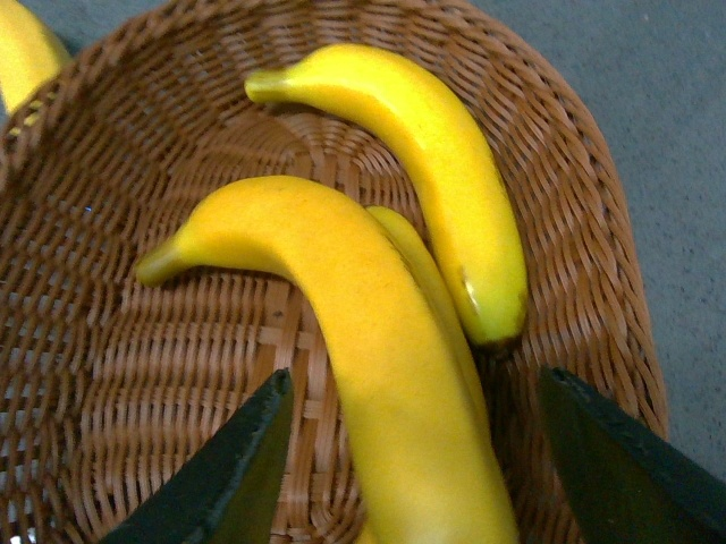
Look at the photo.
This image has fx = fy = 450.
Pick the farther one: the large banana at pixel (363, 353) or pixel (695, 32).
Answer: pixel (695, 32)
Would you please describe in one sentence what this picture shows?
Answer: A robot's gripper is positioned over a brown woven basket holding several yellow bananas, with another yellow object partly visible outside the basket on a grey surface.
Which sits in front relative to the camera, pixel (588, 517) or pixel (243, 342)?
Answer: pixel (588, 517)
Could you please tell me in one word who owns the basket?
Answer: Unknown
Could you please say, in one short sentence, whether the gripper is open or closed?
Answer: The gripper is open.
